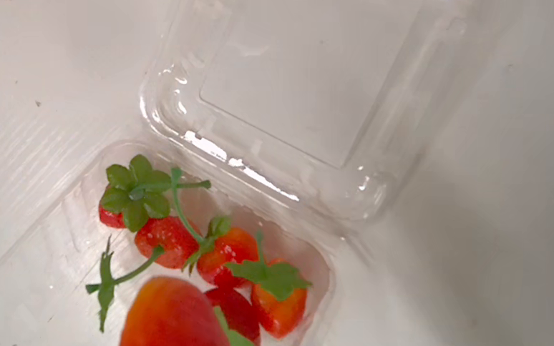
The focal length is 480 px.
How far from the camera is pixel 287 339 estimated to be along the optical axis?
195 millimetres

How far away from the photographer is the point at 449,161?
7.66 inches

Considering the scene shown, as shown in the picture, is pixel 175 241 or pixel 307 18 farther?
pixel 307 18

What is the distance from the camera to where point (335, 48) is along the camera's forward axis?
0.199 metres

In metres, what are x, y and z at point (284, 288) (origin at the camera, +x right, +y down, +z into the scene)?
(0.001, 0.039, 0.181)

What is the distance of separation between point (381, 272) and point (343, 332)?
2.5 centimetres

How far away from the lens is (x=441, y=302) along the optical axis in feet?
0.630

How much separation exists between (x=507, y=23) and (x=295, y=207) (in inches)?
3.75

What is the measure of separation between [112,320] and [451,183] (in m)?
0.144

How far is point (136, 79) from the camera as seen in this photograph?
0.206 m

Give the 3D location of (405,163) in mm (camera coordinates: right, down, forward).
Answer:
(45, -3, 195)

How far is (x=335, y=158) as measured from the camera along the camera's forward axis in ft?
0.647

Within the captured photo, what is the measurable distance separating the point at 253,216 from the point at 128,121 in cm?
6.7

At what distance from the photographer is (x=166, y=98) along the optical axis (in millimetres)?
204

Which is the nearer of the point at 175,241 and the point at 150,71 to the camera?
the point at 175,241

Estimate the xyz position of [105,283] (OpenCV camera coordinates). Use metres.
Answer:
(-0.075, 0.046, 0.201)

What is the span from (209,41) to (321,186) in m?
0.073

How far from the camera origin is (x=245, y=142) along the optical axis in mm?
200

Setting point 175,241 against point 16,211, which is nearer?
point 175,241

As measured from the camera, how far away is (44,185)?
0.208 meters
